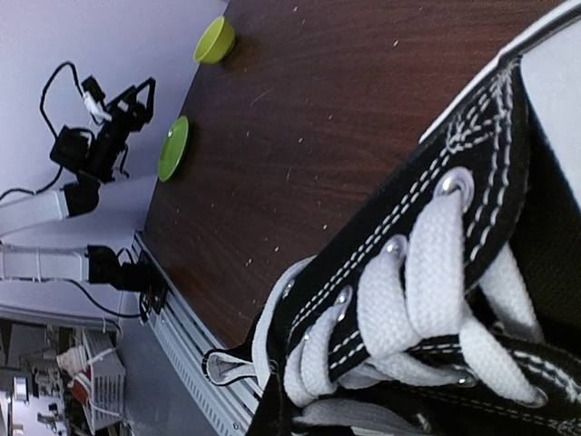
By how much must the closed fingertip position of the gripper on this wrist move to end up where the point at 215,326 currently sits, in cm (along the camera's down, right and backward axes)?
(10.3, -11.5, -32.0)

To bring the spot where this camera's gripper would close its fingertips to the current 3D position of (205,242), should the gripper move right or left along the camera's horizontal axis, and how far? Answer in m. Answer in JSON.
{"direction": "left", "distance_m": 0.143}

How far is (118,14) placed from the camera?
0.58m

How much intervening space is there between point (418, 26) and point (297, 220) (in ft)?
0.82

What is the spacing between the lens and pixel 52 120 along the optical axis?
554 millimetres

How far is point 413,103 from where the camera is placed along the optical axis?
0.847 ft

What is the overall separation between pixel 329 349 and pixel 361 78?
30.6 cm

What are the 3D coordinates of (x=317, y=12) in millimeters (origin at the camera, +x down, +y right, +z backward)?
(-306, 33, -393)

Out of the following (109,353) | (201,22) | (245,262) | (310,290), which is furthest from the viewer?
(201,22)

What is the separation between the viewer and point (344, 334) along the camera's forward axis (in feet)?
0.23

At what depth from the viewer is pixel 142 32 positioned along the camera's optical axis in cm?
63.4

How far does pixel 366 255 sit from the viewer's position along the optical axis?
0.252 ft

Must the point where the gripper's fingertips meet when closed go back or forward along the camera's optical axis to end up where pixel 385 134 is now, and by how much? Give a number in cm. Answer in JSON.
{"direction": "forward", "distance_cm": 18.3}

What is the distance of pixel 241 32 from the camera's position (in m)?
0.56

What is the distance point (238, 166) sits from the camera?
1.467 ft

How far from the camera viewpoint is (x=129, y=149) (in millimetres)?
713

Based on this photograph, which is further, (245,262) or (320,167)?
(245,262)

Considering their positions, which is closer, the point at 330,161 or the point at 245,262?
the point at 330,161

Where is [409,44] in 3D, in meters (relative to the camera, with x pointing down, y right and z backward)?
(-0.176, 0.118, -0.269)

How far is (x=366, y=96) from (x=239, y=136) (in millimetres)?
231

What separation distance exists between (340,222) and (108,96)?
2.256 feet

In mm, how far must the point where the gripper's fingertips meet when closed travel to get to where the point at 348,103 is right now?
291

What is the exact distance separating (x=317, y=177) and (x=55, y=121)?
0.67 m

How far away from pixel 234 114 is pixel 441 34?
1.147ft

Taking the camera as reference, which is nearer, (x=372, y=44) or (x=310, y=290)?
(x=310, y=290)

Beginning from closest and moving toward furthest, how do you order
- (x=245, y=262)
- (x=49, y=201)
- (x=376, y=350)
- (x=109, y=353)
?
1. (x=376, y=350)
2. (x=245, y=262)
3. (x=49, y=201)
4. (x=109, y=353)

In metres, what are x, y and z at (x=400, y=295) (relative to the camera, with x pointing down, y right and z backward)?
(0.017, 0.022, -0.061)
